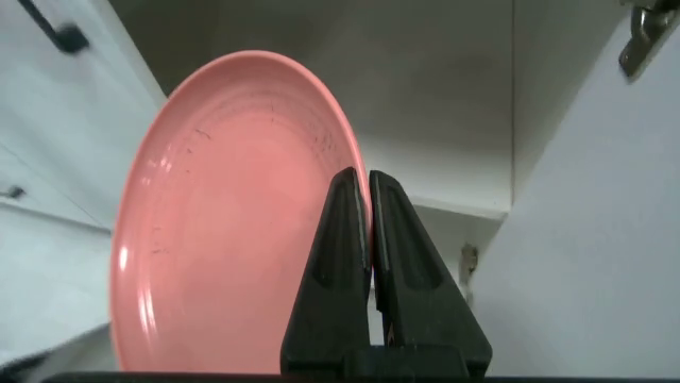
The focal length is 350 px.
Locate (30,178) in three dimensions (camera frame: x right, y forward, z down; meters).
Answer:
(-0.503, 0.564, -0.029)

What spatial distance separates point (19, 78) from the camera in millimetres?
354

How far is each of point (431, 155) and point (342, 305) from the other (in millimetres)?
389

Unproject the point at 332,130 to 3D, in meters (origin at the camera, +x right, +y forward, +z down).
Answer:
(-0.002, 0.134, -0.025)

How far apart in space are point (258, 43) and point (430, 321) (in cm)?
64.5

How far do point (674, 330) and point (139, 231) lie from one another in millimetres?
261

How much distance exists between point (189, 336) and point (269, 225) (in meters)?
0.07

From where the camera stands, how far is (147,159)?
0.623 feet

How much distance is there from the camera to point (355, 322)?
0.07 meters

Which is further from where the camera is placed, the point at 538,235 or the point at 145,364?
the point at 538,235

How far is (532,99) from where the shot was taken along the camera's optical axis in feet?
1.25

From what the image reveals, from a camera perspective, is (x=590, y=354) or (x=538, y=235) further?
(x=538, y=235)

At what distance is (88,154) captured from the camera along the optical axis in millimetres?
448

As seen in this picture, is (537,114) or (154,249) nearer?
(154,249)

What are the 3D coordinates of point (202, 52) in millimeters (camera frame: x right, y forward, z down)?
(-233, 594, -247)

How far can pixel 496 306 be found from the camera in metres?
0.40

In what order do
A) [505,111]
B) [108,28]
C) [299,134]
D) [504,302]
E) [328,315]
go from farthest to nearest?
[505,111] → [504,302] → [108,28] → [299,134] → [328,315]

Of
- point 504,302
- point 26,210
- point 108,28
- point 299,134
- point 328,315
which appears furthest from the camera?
point 26,210

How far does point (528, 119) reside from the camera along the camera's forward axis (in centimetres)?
38.6

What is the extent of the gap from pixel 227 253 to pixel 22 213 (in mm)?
853

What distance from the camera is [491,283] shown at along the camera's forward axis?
0.42 metres

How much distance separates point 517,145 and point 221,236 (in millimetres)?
379

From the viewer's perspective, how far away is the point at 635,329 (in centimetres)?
17.0
